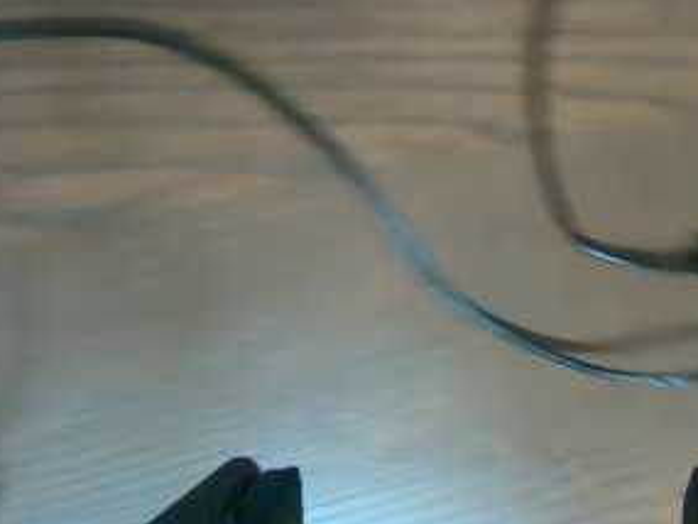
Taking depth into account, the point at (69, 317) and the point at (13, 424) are 4 centimeters apart.
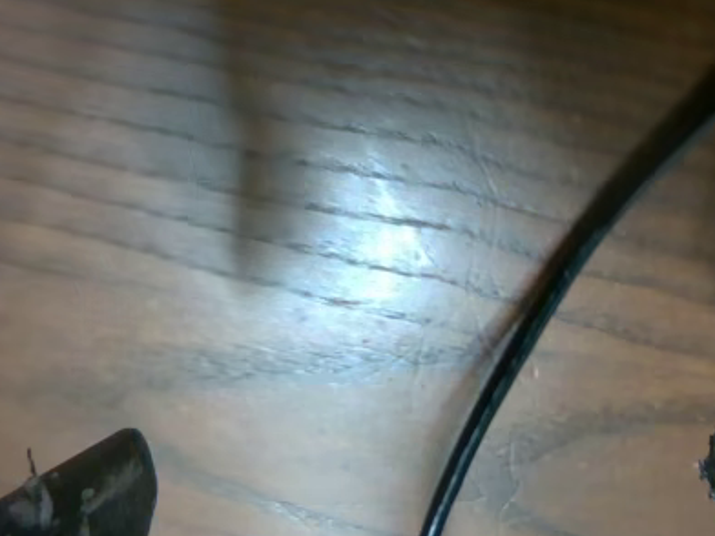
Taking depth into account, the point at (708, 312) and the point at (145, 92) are 11 centimeters apart.
